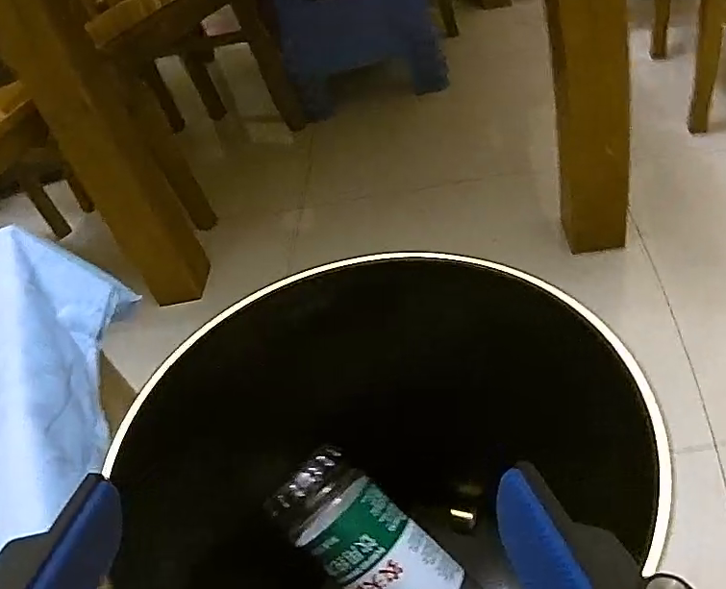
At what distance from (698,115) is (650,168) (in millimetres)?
185

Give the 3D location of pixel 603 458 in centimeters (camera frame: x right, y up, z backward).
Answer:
(11.2, -7.4, -24.9)

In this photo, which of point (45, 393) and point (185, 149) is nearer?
point (45, 393)

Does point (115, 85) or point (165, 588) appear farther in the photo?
point (115, 85)

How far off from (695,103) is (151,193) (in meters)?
1.031

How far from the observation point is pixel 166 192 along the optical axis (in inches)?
37.80

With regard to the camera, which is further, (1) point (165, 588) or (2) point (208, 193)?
(2) point (208, 193)

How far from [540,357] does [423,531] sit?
0.445 feet

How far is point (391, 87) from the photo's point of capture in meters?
1.468

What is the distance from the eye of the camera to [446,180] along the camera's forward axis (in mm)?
1118

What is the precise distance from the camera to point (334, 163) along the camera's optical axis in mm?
1258

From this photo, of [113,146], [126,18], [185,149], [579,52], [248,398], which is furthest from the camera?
[185,149]

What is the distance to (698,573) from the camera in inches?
20.28

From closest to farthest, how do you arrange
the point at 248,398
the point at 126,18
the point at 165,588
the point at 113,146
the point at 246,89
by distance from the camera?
the point at 165,588 → the point at 248,398 → the point at 113,146 → the point at 126,18 → the point at 246,89

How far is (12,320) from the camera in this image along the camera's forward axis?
1.014 ft

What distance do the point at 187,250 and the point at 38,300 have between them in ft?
2.181

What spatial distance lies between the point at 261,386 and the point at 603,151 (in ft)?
2.062

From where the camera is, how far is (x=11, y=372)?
0.273 metres

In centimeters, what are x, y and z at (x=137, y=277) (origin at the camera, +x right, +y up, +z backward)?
(-44.7, 3.7, -112.0)

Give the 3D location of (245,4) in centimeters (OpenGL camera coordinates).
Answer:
(-25.1, 65.9, -120.3)

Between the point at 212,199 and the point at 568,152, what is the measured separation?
31.51 inches

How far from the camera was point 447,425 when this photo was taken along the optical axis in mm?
358

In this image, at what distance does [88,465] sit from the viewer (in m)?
0.262
